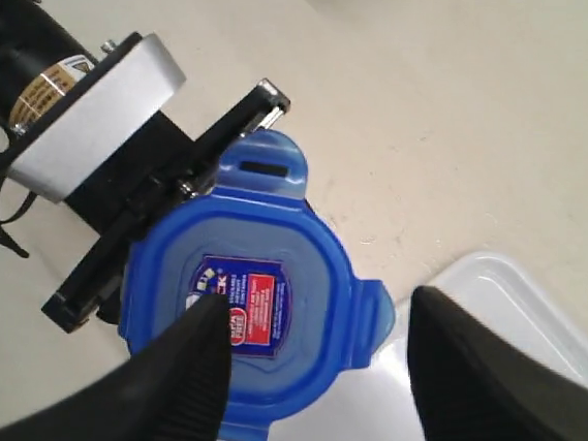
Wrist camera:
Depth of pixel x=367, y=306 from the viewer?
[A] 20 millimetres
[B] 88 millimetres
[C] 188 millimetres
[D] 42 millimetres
[C]
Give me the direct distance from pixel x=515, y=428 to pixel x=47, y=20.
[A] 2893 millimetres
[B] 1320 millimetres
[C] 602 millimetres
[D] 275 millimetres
[D]
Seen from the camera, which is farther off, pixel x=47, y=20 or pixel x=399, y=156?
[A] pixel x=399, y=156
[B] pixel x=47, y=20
[A]
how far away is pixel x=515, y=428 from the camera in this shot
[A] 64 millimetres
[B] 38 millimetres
[A]
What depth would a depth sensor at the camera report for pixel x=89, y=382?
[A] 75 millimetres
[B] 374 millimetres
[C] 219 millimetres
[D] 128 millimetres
[B]
